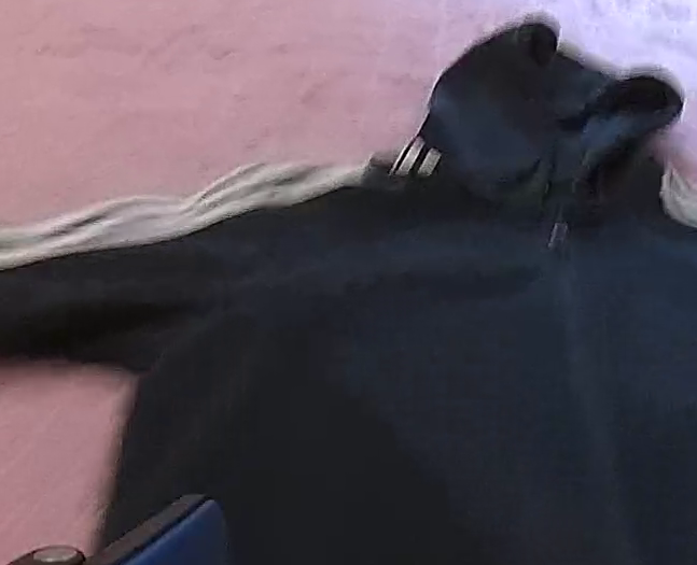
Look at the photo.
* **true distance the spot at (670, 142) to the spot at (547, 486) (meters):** 0.462
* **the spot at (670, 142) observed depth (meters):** 0.699
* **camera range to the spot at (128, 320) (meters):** 0.445
